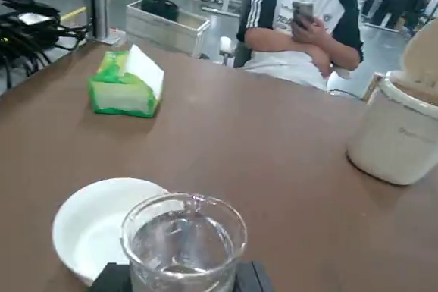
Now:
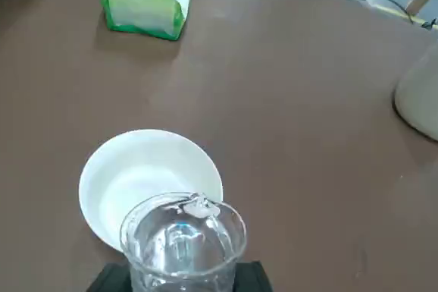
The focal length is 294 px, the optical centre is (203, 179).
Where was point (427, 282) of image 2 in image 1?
out of view
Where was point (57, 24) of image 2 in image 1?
[50, 111]
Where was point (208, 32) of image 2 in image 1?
[178, 111]
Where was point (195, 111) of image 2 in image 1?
[168, 170]
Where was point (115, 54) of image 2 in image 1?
[98, 129]
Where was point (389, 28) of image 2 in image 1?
[335, 102]
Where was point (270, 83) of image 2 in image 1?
[234, 145]
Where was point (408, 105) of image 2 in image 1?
[358, 155]
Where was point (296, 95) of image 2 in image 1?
[258, 154]
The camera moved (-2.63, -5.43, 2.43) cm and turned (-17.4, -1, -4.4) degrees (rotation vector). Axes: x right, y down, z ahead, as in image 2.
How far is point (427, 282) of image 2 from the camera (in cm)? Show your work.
In image 1: out of view, so can't triangulate
Depth ≈ 31.1 cm
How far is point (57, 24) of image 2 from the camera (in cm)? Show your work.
In image 1: (50, 111)
Lens distortion: small
Without the rotation = (50, 111) rotated by (17.4, 1, 4.4) degrees = (46, -6)
Shift in y = -6 - 24 = -30 px
Pixels from centre = -6 - 179 = -185 px
Depth = (focal length · move down - pixels from centre · move ahead) / shift = (294 · (-5.43) - (-185) · 2.43) / (-30) = (-1596.42 - (-449.55)) / (-30) = -1146.87 / (-30) = 38.2 cm
